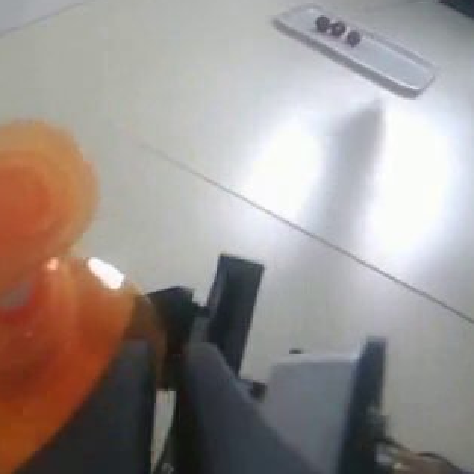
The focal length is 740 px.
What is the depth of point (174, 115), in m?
0.765
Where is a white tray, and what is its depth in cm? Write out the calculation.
Location: (403, 71)
Edge pixels: (289, 11), (427, 84)
Span in the image = √((427 - 289)² + (84 - 11)²) = 156 px
Physical span ≈ 24.3 cm
Depth = focal length · physical span / span in the image = 740 · 24.3 / 156 = 115.3 cm
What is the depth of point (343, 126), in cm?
88.4
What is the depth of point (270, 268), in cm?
60.1
